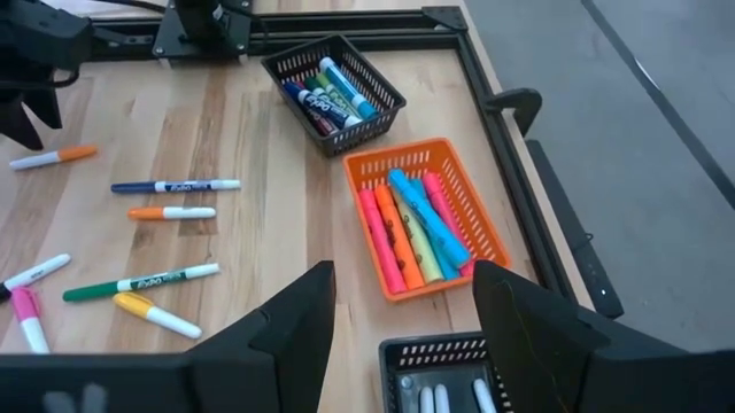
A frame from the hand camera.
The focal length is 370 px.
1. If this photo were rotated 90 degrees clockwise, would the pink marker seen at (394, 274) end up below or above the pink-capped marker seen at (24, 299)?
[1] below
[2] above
1
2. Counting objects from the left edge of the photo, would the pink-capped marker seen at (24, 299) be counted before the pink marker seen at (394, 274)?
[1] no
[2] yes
2
